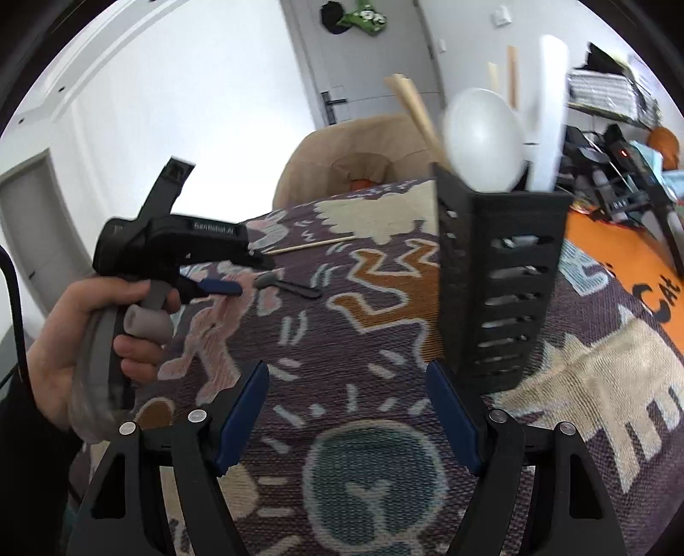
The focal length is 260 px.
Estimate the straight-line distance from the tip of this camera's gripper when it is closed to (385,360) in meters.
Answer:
0.059

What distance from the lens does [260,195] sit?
1645 mm

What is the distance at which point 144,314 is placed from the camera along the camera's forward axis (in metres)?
0.146

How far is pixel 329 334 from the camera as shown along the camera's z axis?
0.213 metres

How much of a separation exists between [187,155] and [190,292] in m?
1.761

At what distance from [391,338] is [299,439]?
0.098 metres

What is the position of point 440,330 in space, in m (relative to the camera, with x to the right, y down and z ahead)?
(0.069, 0.026, 0.182)

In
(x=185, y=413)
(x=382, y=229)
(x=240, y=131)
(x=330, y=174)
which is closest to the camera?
(x=185, y=413)

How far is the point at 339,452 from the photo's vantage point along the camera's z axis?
13.2 cm

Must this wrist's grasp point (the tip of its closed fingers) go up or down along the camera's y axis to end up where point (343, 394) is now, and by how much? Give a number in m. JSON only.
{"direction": "down", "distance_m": 0.029}

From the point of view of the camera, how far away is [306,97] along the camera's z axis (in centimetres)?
126.6

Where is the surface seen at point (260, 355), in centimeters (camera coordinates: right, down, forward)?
(-7.2, 5.1, 21.0)

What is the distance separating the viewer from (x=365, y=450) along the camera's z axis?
5.12 inches

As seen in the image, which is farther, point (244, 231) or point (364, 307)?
point (364, 307)

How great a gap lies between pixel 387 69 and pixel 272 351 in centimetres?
174.9

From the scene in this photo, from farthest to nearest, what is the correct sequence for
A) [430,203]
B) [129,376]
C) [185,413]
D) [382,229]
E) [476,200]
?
[430,203], [382,229], [185,413], [129,376], [476,200]

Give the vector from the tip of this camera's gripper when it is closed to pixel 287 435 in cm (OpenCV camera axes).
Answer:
(-3.8, 5.2, 1.7)

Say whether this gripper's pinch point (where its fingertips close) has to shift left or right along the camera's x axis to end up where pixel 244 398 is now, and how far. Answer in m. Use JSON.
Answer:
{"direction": "left", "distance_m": 0.038}

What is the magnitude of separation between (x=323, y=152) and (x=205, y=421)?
30.22 inches

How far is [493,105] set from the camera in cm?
7.9

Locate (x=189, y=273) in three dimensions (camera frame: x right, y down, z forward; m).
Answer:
(-0.265, -0.035, 0.389)

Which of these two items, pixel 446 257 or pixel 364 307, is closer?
pixel 446 257

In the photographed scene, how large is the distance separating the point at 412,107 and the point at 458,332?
12.4cm

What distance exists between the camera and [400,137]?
1.973ft

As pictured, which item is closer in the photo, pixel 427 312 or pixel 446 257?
pixel 446 257

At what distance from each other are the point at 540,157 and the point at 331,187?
2.277ft

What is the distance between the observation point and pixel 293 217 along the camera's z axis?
472mm
